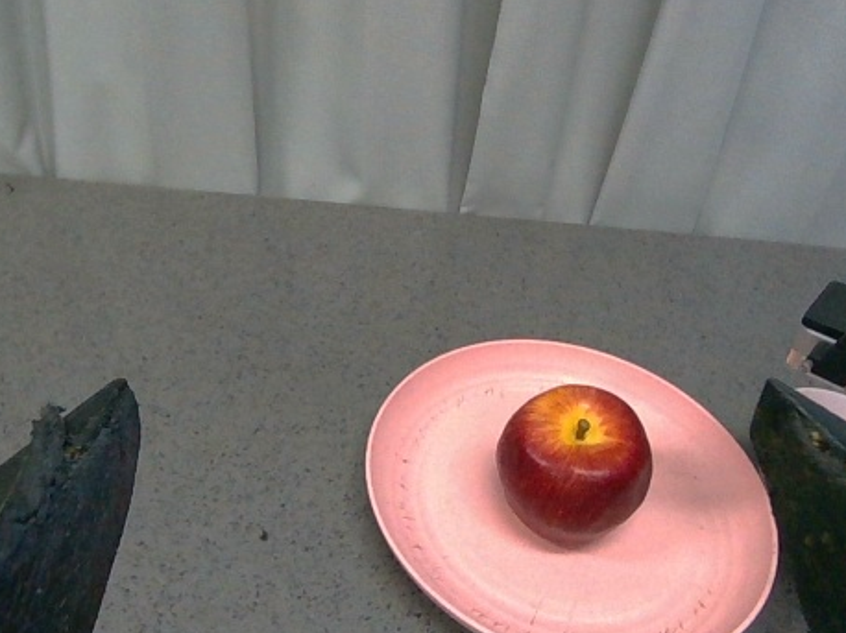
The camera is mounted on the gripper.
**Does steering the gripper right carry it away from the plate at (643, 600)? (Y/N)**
N

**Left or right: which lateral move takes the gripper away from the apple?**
left

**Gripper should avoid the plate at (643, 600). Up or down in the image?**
up

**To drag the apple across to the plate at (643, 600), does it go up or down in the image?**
down

